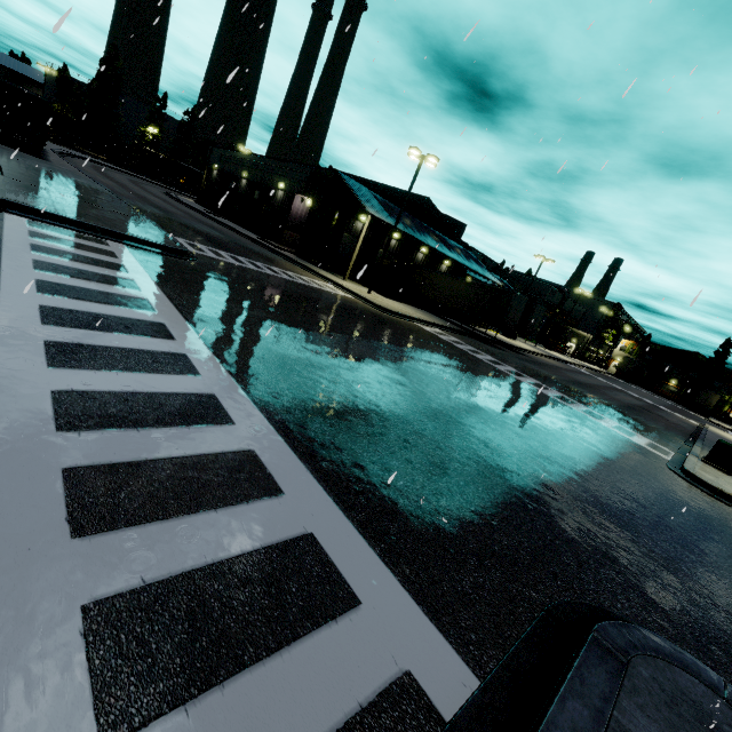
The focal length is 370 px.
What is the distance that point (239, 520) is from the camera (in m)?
3.50

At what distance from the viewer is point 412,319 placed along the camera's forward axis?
958 inches

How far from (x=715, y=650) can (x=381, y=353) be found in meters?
9.37

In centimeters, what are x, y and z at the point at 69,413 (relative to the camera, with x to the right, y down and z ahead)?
(-319, 51, 394)

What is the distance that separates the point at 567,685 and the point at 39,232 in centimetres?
1372

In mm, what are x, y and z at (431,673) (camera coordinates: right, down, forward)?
(514, 2399, 2859)

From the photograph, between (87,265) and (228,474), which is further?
(87,265)

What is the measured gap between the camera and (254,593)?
290 centimetres

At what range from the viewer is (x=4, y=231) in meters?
8.66

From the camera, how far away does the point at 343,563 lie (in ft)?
11.5

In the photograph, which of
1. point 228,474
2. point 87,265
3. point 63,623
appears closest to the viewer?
point 63,623

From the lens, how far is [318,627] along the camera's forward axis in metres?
2.84

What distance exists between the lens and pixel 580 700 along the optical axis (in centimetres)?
280

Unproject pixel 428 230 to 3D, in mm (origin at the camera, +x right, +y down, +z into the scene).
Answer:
(6605, -14361, 38781)

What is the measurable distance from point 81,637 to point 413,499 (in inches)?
144

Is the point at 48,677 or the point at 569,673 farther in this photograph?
the point at 569,673

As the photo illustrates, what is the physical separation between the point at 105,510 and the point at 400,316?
21327 millimetres

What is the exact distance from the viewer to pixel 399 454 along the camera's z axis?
603 cm

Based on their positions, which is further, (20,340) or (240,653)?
(20,340)

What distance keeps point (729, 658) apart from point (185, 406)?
750 cm

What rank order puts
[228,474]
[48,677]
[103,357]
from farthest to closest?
[103,357], [228,474], [48,677]

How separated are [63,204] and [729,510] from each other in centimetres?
2414

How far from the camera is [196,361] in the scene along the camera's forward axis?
6.26 m
